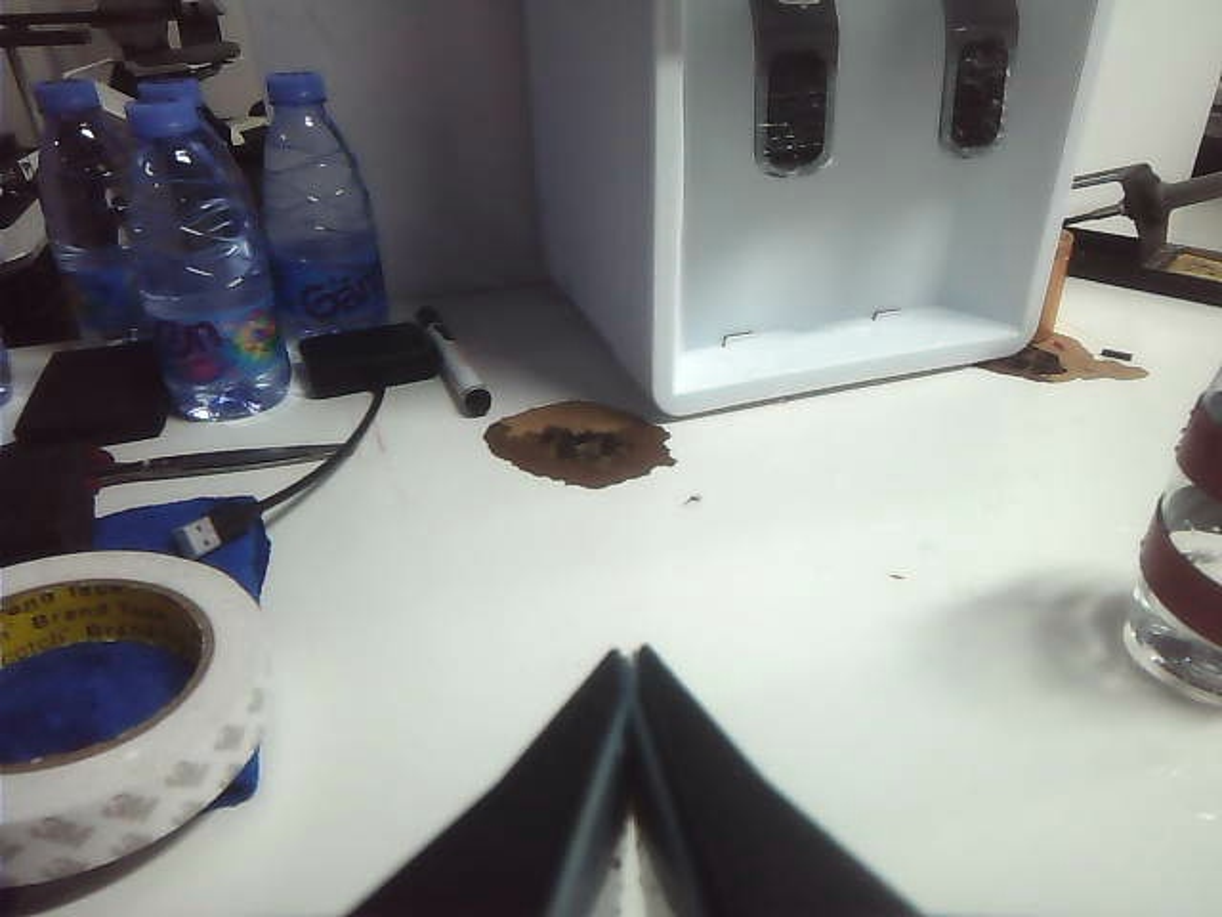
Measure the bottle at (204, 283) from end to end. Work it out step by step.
True span ≈ 16.2 cm
Endpoints: (169, 102), (231, 417)
Span in the image = √((231 - 169)² + (417 - 102)²) = 321 px
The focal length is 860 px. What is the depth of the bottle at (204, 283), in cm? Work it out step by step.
Depth = focal length · true span / span in the image = 860 · 16.2 / 321 = 43.4 cm
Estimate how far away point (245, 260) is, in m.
0.465
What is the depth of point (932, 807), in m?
0.272
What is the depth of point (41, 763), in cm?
24.0
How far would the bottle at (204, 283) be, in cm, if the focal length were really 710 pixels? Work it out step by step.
Depth = focal length · true span / span in the image = 710 · 16.2 / 321 = 35.8 cm
